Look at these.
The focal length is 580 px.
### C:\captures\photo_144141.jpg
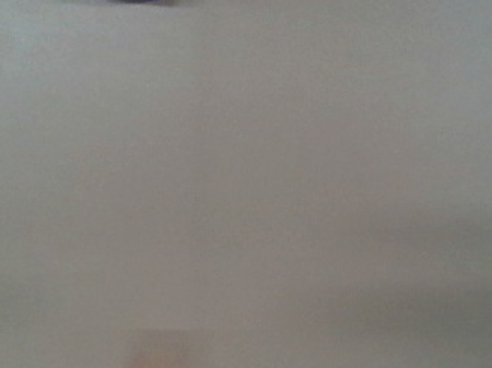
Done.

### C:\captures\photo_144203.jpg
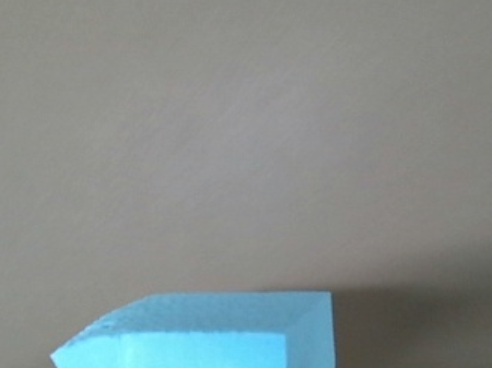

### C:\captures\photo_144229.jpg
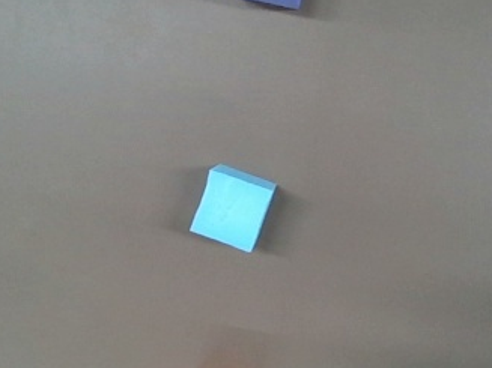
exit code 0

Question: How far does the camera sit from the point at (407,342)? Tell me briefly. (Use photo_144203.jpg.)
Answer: 23.6cm or so.

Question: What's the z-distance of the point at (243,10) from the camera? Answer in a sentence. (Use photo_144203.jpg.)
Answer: That's 25.5cm.

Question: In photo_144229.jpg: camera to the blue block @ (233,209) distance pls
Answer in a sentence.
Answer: It's 52.8cm away.

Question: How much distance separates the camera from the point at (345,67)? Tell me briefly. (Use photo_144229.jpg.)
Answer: Maybe 56.1cm.

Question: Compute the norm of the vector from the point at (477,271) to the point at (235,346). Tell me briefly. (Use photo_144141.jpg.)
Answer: Close to 25.5cm.

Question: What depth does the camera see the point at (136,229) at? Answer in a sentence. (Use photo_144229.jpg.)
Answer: It's roughly 60.1cm from the lens.

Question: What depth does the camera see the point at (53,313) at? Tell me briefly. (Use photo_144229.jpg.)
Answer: Roughly 62.1cm from the viewpoint.

